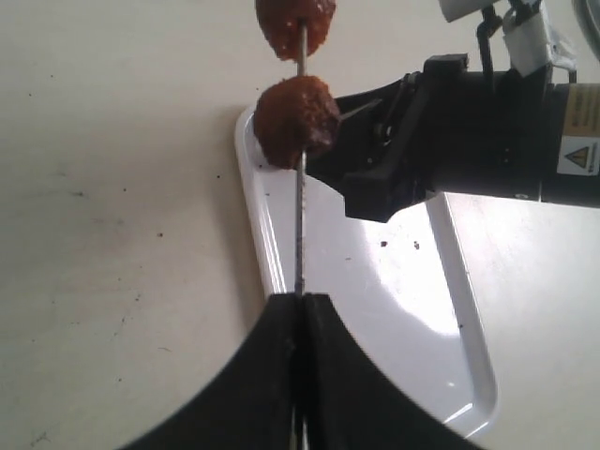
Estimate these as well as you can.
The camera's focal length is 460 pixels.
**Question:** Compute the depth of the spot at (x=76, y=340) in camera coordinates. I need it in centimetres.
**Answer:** I'd say 22.0 cm.

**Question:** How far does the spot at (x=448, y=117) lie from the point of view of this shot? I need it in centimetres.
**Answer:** 22.5 cm from the camera.

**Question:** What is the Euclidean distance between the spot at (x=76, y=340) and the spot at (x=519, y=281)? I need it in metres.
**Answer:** Straight line: 0.396 m.

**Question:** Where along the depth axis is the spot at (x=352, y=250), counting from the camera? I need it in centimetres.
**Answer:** The spot at (x=352, y=250) sits about 33.3 cm away.

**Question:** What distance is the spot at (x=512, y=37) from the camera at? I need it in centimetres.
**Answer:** It's about 19.9 cm away.

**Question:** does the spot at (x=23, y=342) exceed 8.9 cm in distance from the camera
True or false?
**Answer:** True.

